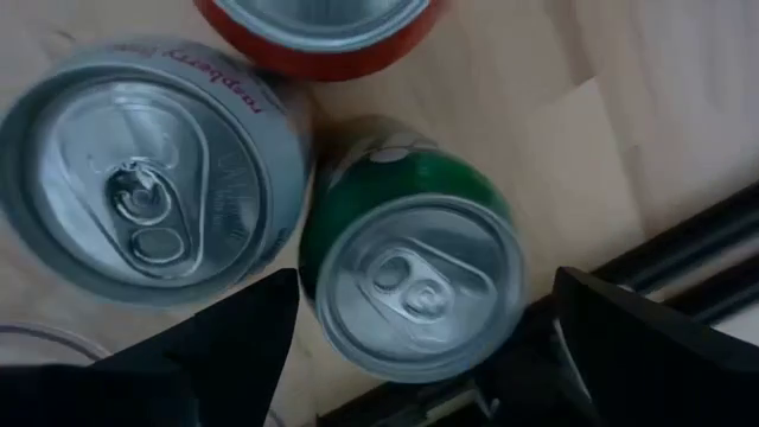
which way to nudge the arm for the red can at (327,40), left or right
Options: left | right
left
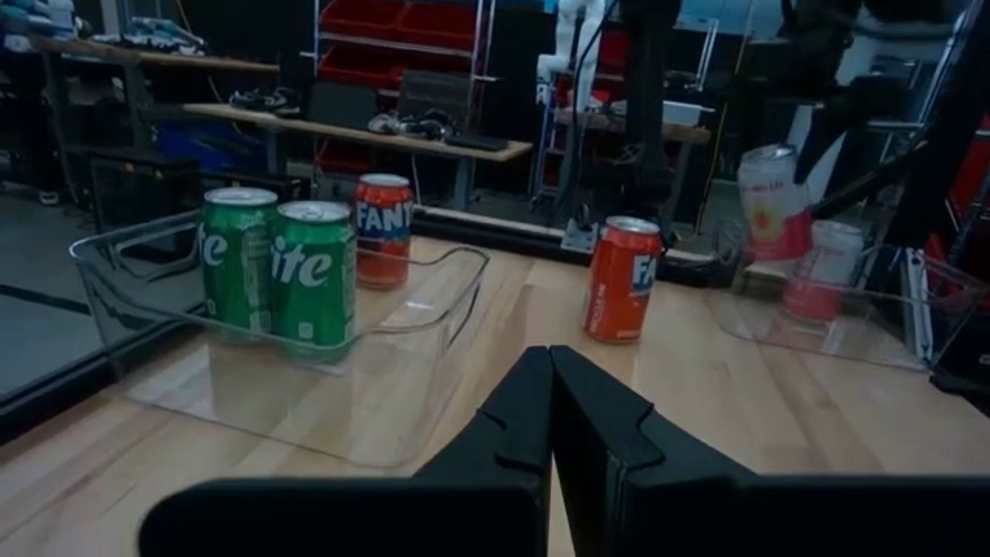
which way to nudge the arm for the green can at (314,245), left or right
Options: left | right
left
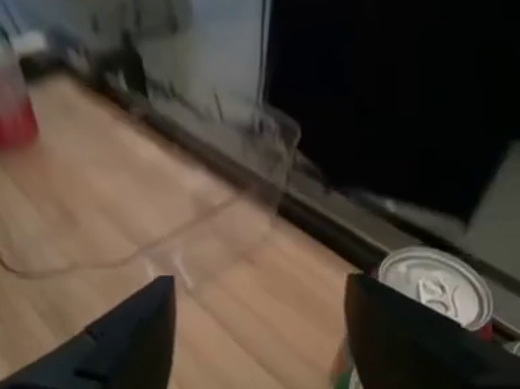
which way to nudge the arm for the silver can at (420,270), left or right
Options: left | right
right
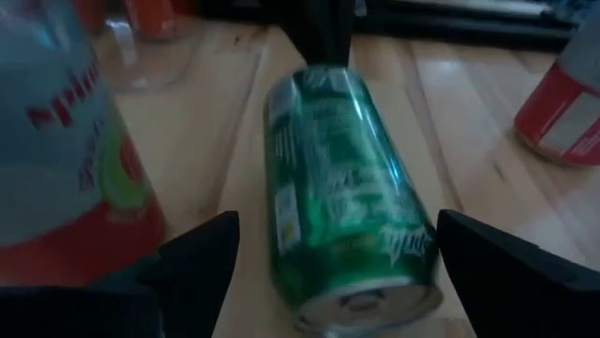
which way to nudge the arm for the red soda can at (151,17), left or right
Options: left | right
left
